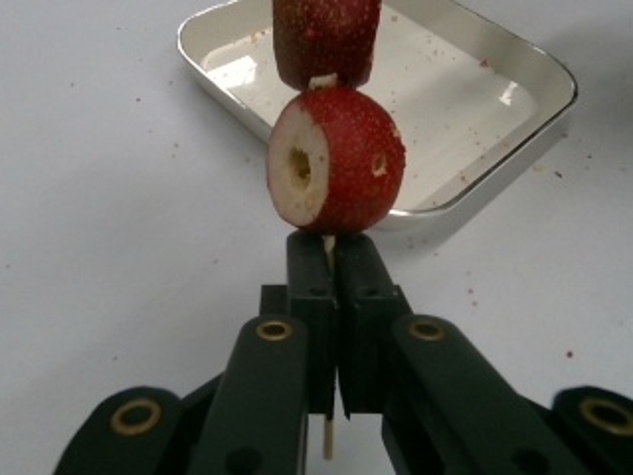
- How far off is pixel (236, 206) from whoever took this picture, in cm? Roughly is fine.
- Approx. 16 cm
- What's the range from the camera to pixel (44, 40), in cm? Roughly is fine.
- Approx. 20 cm
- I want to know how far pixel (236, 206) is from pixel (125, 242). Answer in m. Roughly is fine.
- Approx. 0.04 m
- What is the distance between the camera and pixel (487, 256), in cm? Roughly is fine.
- Approx. 17 cm
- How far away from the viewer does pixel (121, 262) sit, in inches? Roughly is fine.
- Approx. 6 in
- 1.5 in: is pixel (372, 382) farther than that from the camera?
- Yes
